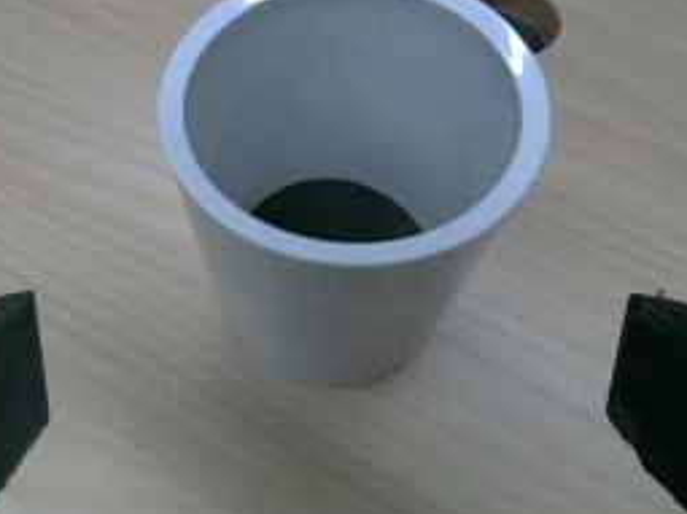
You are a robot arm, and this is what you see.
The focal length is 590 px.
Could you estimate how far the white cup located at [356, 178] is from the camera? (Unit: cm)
21.2 centimeters

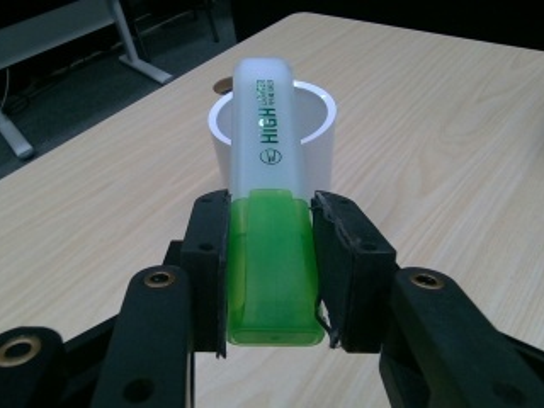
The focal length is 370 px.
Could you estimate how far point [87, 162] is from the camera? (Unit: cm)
39.1 centimeters

